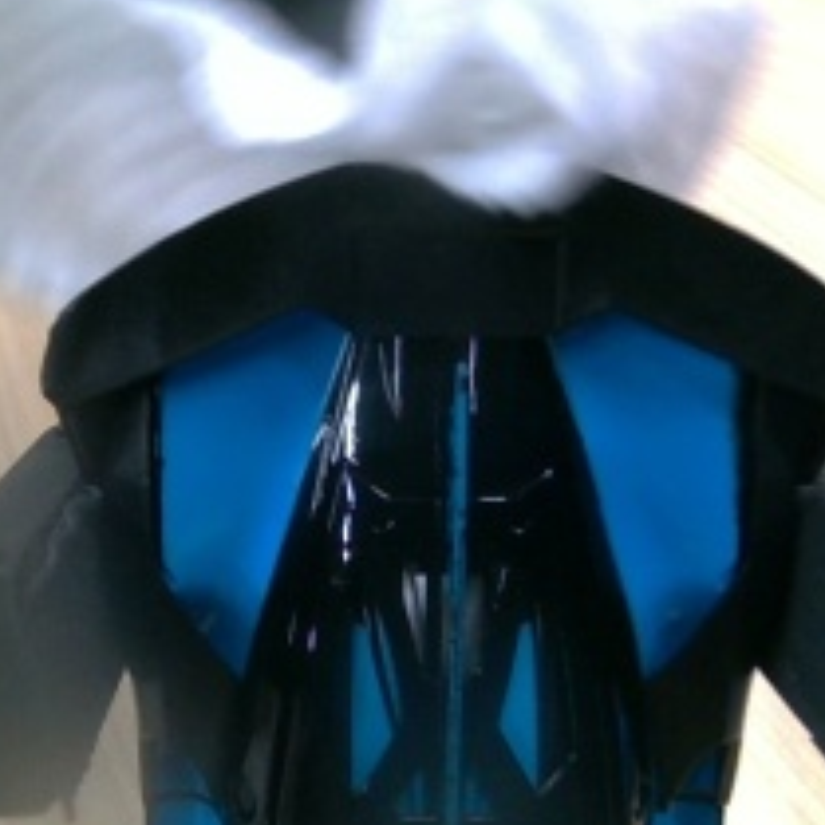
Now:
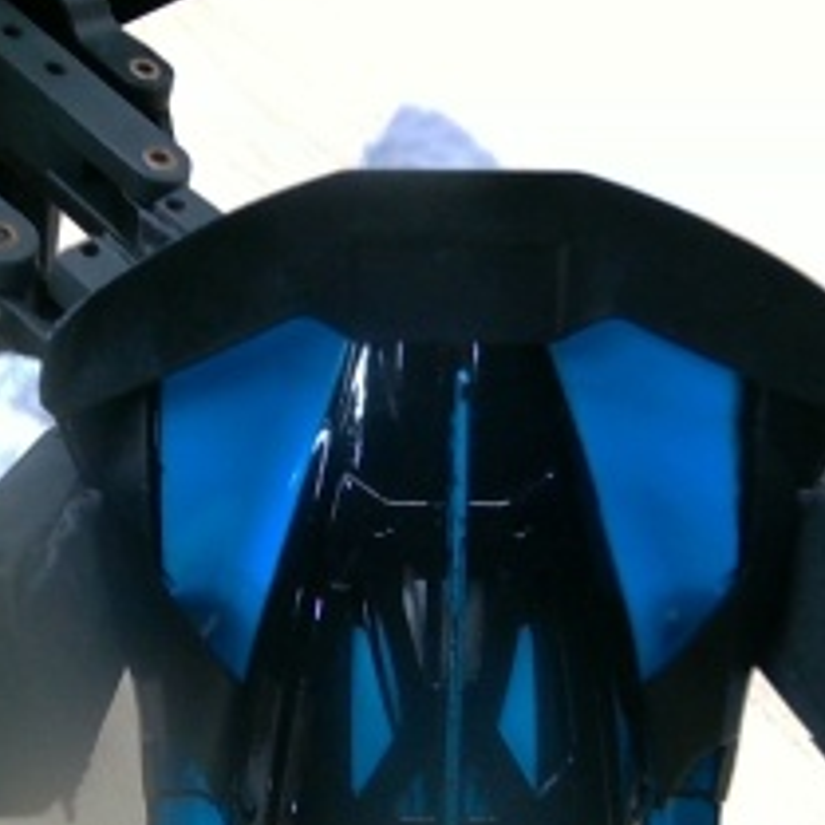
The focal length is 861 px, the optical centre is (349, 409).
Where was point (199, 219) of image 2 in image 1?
moved
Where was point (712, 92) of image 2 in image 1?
out of view
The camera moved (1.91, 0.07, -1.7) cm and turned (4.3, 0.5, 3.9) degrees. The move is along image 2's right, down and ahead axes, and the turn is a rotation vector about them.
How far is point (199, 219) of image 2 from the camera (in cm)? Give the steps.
Match in image 1: it moved, so can't triangulate
Depth by eye: about 13.4 cm
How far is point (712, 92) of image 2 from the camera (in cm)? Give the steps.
Match in image 1: out of view, so can't triangulate
Depth by eye: about 31.6 cm
